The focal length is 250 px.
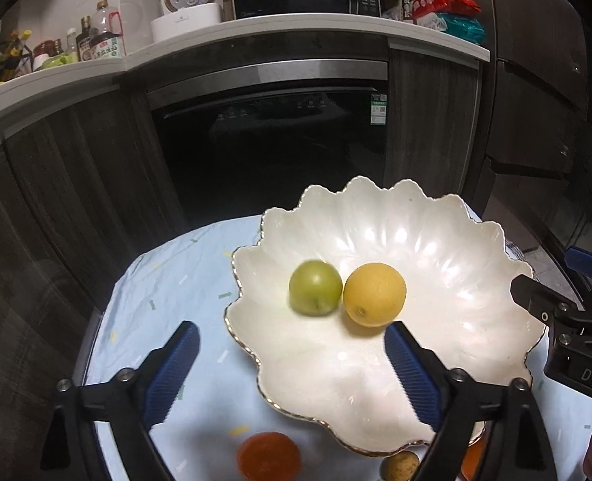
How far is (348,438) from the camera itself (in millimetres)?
103

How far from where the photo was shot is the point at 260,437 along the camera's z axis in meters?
0.128

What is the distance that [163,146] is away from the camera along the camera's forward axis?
54.8 centimetres

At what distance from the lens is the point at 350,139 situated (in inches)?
23.96

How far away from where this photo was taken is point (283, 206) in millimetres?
722

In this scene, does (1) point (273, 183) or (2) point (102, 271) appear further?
(1) point (273, 183)

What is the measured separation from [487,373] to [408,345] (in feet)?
0.476

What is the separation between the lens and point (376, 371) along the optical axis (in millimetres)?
181

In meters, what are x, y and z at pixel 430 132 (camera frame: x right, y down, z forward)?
(0.392, -0.322, 0.604)

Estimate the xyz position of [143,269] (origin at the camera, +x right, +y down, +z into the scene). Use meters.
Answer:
(-0.208, 0.037, 0.294)

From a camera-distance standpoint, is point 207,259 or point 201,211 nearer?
point 207,259

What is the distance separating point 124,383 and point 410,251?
0.297 metres

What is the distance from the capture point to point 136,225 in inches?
19.10

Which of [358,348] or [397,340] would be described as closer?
[397,340]

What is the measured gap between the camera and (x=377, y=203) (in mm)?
294

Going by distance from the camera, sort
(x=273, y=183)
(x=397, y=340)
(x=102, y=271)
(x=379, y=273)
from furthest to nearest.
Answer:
(x=273, y=183)
(x=102, y=271)
(x=379, y=273)
(x=397, y=340)

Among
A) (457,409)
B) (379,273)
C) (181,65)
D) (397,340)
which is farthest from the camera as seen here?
(181,65)

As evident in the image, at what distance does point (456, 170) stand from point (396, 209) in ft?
2.011

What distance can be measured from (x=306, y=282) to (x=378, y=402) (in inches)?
4.69

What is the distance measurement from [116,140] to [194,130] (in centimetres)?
20.0

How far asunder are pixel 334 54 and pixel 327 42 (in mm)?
35

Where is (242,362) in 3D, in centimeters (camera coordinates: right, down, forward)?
(-4.8, 10.9, 20.1)

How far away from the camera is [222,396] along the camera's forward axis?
17.5 cm
